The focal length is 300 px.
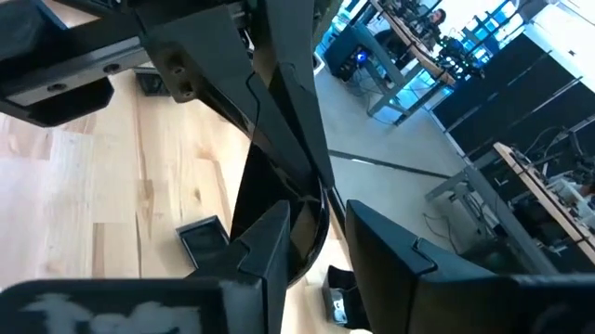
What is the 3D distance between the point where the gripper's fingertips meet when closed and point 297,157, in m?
0.03

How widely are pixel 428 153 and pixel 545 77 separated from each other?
1.67 meters

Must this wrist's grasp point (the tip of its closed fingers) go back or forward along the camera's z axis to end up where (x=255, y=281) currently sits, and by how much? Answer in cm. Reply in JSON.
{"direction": "back", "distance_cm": 5.4}

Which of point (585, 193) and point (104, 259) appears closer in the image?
point (104, 259)

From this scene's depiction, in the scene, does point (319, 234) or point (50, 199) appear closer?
point (319, 234)

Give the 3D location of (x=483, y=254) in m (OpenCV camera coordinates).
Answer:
(1.524, 0.728, 2.430)

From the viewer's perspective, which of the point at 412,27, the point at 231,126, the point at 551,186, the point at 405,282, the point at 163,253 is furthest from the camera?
the point at 412,27

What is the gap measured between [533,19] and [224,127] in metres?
4.95

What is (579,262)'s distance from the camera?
2.31m

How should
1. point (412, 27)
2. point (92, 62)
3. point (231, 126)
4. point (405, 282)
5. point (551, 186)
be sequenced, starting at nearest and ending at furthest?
point (405, 282) → point (92, 62) → point (231, 126) → point (551, 186) → point (412, 27)

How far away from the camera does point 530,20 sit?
12.716ft

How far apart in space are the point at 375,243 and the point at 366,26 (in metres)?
4.24

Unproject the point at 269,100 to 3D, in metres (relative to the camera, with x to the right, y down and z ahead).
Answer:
(-0.010, -0.024, 0.114)

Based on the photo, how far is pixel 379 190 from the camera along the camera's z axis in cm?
270.8

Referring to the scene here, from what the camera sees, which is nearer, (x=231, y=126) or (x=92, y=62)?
(x=92, y=62)

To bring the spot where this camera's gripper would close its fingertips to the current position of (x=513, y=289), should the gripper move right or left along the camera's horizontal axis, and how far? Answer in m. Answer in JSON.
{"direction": "right", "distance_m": 0.016}

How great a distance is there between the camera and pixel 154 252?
35.0 centimetres

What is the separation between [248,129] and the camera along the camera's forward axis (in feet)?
0.40

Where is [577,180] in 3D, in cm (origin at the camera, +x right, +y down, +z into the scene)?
(274.1, 14.8, 290.6)

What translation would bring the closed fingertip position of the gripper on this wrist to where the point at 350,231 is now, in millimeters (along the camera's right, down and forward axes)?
(7, 4, -9)

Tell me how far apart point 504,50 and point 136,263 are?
512.1 centimetres

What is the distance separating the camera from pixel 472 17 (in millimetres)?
4042

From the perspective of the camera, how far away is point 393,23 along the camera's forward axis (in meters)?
3.60

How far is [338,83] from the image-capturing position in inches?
150.65

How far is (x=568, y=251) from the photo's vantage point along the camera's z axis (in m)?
2.35

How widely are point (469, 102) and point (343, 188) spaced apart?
322.8 cm

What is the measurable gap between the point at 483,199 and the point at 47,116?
128.07 inches
